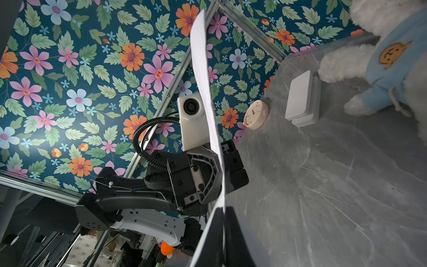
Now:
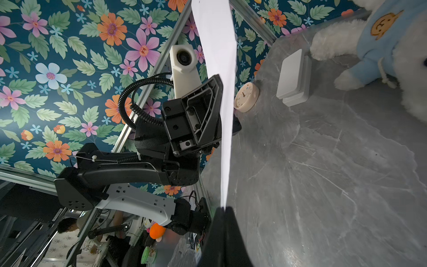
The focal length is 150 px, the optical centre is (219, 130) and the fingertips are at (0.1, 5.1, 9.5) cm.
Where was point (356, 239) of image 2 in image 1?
out of view
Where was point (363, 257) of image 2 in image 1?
out of view
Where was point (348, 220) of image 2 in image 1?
[364, 260]
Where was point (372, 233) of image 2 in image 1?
out of view
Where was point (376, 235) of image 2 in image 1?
out of view
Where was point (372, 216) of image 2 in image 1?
[391, 259]
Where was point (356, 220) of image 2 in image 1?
[373, 261]
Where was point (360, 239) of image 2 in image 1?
out of view
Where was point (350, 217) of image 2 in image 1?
[367, 257]
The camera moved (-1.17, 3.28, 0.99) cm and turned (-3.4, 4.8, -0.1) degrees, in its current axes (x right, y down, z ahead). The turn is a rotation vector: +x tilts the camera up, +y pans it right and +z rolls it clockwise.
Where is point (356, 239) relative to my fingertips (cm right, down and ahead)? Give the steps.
In image 1: out of view, so can't triangulate
Depth by eye ~ 22.7 cm
Right of the camera ~ 20.7 cm
Down from the camera ~ 15.5 cm
From the fingertips = (right, down, depth) - fingertips = (20.7, 15.5, 22.7) - (0.1, 5.1, 9.5) = (20.6, 10.4, 13.2) cm
Is that point where the fingertips would close? no
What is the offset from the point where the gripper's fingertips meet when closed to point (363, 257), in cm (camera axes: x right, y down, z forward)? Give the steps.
In image 1: out of view, so can't triangulate
Depth by eye ~ 21.3 cm
Right of the camera ~ 20.4 cm
Down from the camera ~ 17.1 cm
From the fingertips = (right, down, depth) - fingertips = (20.4, 17.1, 21.3) - (0.1, 5.1, 9.5) = (20.3, 12.0, 11.8) cm
Is that point where the fingertips would close? no
